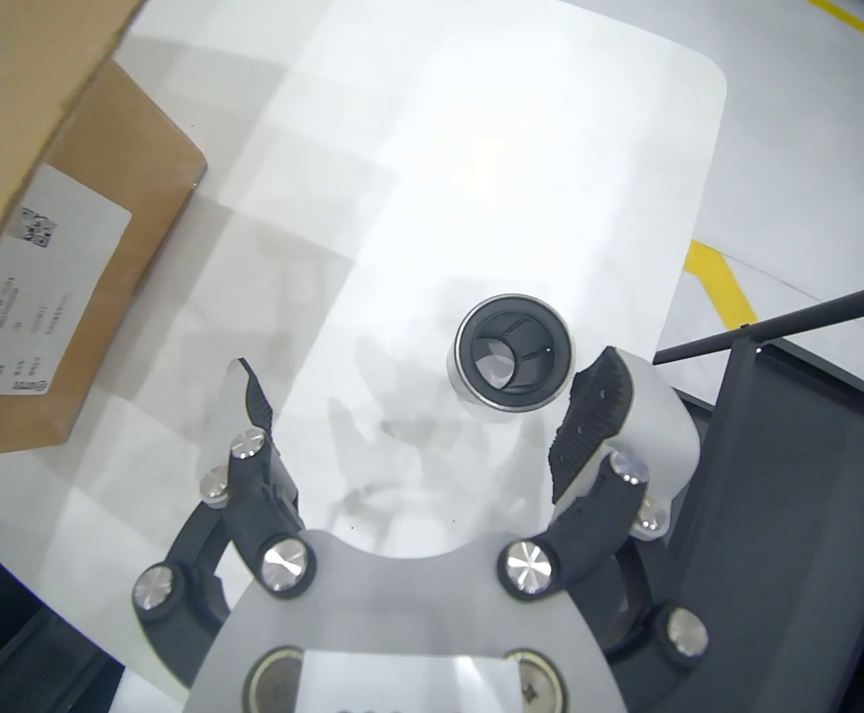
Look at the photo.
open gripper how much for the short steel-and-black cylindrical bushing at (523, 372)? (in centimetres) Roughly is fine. Looks like 5 centimetres.
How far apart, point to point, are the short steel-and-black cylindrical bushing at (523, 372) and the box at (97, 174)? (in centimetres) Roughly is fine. ~26 centimetres
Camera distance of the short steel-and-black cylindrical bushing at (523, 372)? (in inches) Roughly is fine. That's 6 inches.
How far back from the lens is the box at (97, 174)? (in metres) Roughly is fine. About 0.17 metres.
